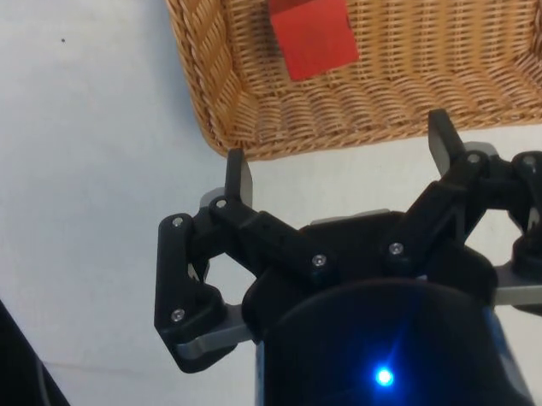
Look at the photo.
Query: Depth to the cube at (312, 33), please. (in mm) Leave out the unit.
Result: 351
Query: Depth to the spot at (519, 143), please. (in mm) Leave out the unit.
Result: 490
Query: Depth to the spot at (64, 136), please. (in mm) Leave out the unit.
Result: 462
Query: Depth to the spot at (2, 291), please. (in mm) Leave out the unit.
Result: 574
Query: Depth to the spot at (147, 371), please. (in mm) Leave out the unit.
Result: 676
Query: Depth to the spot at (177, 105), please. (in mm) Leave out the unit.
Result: 449
